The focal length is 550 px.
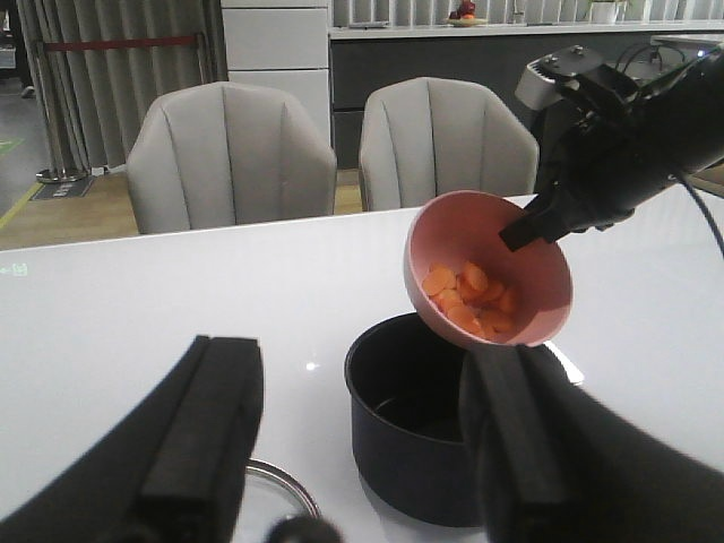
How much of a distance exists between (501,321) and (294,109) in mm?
1020

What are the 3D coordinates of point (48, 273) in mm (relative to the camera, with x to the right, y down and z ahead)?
(-439, 38, 780)

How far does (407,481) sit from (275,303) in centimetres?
35.4

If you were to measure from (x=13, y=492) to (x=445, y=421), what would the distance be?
0.35m

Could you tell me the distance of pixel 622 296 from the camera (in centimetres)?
71.0

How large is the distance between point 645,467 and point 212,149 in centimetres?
134.2

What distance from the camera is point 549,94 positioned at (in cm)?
36.4

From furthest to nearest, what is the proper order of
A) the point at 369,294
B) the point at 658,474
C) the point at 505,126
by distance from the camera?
the point at 505,126
the point at 369,294
the point at 658,474

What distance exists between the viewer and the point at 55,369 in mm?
579

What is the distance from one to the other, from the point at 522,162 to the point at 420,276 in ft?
3.44

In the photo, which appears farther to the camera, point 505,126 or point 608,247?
point 505,126

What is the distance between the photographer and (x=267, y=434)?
0.48m

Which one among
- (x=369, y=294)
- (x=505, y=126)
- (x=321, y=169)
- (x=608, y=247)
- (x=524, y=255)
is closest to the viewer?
(x=524, y=255)

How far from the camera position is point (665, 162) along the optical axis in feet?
1.14

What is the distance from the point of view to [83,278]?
762mm

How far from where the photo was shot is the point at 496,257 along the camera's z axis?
0.47 meters

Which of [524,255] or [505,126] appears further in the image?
[505,126]

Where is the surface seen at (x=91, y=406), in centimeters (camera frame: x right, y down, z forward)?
(-25.6, 15.1, 52.7)

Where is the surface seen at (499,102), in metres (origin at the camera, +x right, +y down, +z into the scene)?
(0.350, -0.369, 1.428)

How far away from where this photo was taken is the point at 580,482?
69mm

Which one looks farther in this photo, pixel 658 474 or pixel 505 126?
pixel 505 126

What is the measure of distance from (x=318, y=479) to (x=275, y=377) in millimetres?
140

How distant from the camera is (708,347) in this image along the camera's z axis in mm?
606
